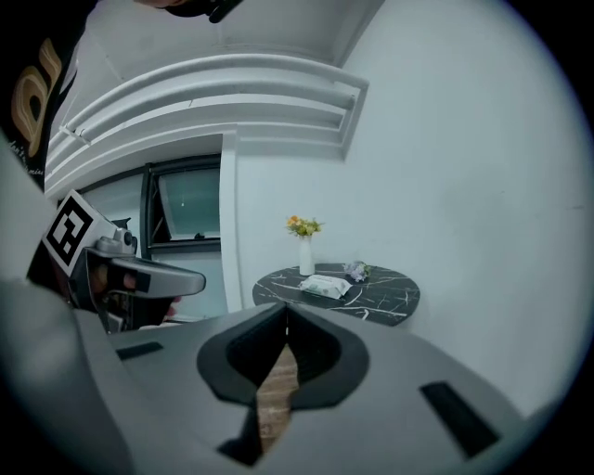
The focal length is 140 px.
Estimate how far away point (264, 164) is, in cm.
102.7
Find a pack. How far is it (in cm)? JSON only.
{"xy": [327, 285], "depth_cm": 52.2}
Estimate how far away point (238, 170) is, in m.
0.988
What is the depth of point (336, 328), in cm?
6.9
